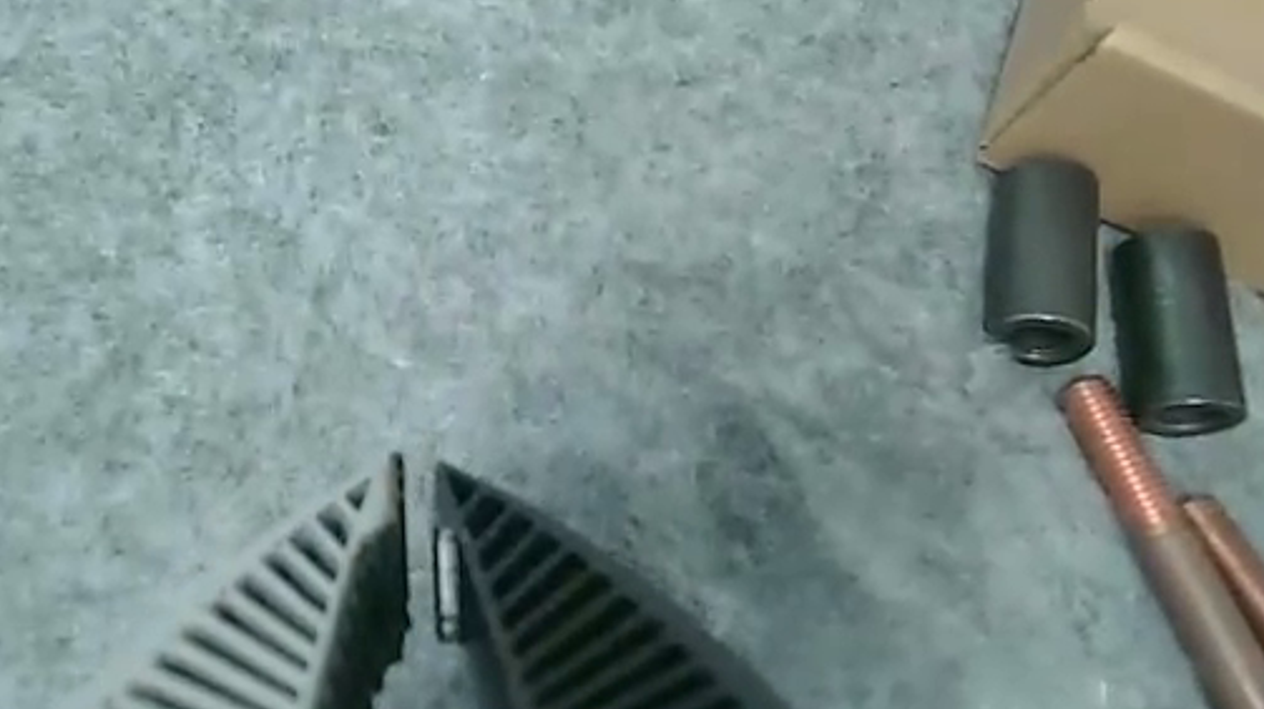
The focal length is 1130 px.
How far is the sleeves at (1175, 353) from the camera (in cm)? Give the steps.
Physical span ~ 3.8 cm
Endpoints: (1156, 226), (1189, 437)
Span in pixels = sqrt((1189 - 1156)**2 + (437 - 226)**2) = 214 px
Distance = focal length * physical span / span in pixels = 1130 * 3.8 / 214 = 20.1 cm
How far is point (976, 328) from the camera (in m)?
0.206
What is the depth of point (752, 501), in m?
0.188
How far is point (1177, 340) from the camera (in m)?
0.193
